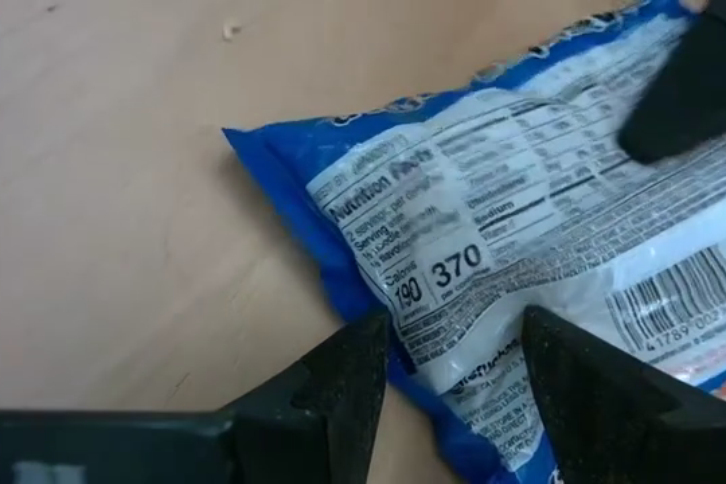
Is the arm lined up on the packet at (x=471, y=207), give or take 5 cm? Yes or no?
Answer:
yes
